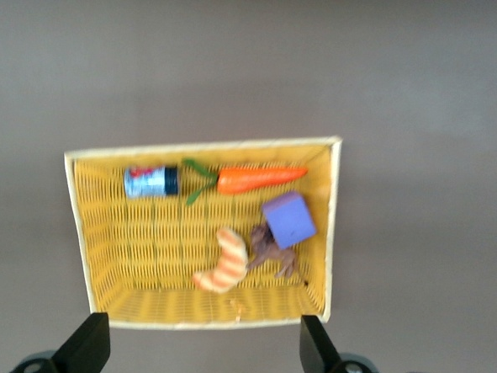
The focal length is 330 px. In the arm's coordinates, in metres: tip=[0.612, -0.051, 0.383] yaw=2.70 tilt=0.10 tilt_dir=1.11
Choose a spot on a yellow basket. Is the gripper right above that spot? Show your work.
Yellow basket: pixel (145, 246)
Where the gripper would land: (221, 192)
Gap right in the image ≈ -0.133 m
Gap up in the image ≈ -0.097 m
Image right, in the arm's axes = (cos(yaw), sin(yaw)) = (cos(2.70), sin(2.70)) = (-0.904, 0.427)
Image up, in the arm's axes = (-sin(yaw), cos(yaw)) = (-0.427, -0.904)
Move = gap right × image right + gap up × image up = -0.133 × (-0.904, 0.427) + (-0.097) × (-0.427, -0.904) = (0.162, 0.031) m
Goal = tip + move = (0.612, -0.051) + (0.162, 0.031) = (0.774, -0.020) m
Length of the move = √(0.162² + 0.031²) = 0.165 m
Lined up (within 0.02 m)? 0.165 ≥ 0.02, so no
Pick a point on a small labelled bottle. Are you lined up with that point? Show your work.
Small labelled bottle: pixel (145, 181)
Where the gripper would land: (221, 192)
Gap right in the image ≈ -0.112 m
Gap up in the image ≈ 0.022 m
Image right, in the arm's axes = (cos(yaw), sin(yaw)) = (cos(2.70), sin(2.70)) = (-0.904, 0.427)
Image up, in the arm's axes = (-sin(yaw), cos(yaw)) = (-0.427, -0.904)
Move = gap right × image right + gap up × image up = -0.112 × (-0.904, 0.427) + 0.022 × (-0.427, -0.904) = (0.092, -0.068) m
Goal = tip + move = (0.612, -0.051) + (0.092, -0.068) = (0.704, -0.119) m
Length of the move = √(0.092² + (-0.068)²) = 0.114 m
Lined up (within 0.02 m)? 0.114 ≥ 0.02, so no
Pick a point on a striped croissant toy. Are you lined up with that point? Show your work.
Striped croissant toy: pixel (219, 279)
Where the gripper would land: (221, 192)
Gap right in the image ≈ -0.005 m
Gap up in the image ≈ -0.147 m
Image right, in the arm's axes = (cos(yaw), sin(yaw)) = (cos(2.70), sin(2.70)) = (-0.904, 0.427)
Image up, in the arm's axes = (-sin(yaw), cos(yaw)) = (-0.427, -0.904)
Move = gap right × image right + gap up × image up = -0.005 × (-0.904, 0.427) + (-0.147) × (-0.427, -0.904) = (0.067, 0.131) m
Goal = tip + move = (0.612, -0.051) + (0.067, 0.131) = (0.679, 0.080) m
Length of the move = √(0.067² + 0.131²) = 0.147 m
Lined up (within 0.02 m)? 0.147 ≥ 0.02, so no
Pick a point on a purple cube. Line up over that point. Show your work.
Purple cube: pixel (288, 218)
Where the gripper would land: (221, 192)
Gap right in the image ≈ 0.102 m
Gap up in the image ≈ -0.037 m
Image right, in the arm's axes = (cos(yaw), sin(yaw)) = (cos(2.70), sin(2.70)) = (-0.904, 0.427)
Image up, in the arm's axes = (-sin(yaw), cos(yaw)) = (-0.427, -0.904)
Move = gap right × image right + gap up × image up = 0.102 × (-0.904, 0.427) + (-0.037) × (-0.427, -0.904) = (-0.076, 0.077) m
Goal = tip + move = (0.612, -0.051) + (-0.076, 0.077) = (0.536, 0.026) m
Length of the move = √((-0.076)² + 0.077²) = 0.108 m
Already lined up (within 0.02 m)? 0.108 ≥ 0.02, so no
